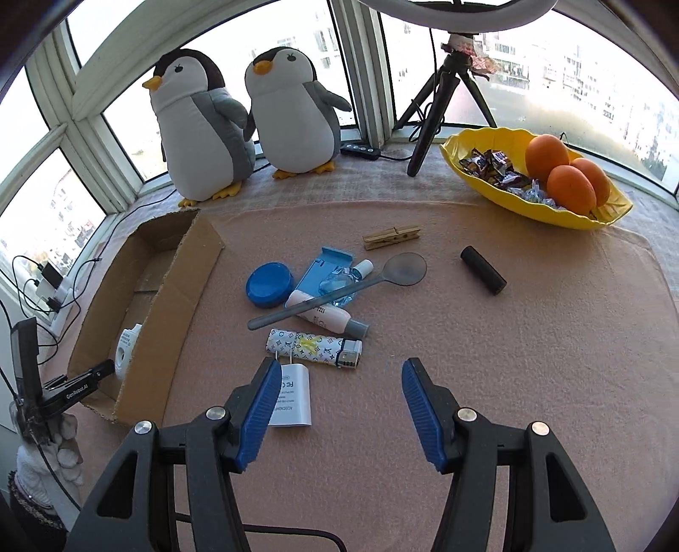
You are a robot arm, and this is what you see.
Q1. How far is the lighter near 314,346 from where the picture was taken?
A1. about 20.8 centimetres

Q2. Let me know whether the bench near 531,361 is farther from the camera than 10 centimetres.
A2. yes

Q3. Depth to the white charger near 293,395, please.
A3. about 17.7 centimetres

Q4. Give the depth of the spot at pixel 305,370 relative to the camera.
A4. about 19.4 centimetres

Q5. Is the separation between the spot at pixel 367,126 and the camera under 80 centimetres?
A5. yes

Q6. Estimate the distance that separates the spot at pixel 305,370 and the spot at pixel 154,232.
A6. about 32.7 centimetres

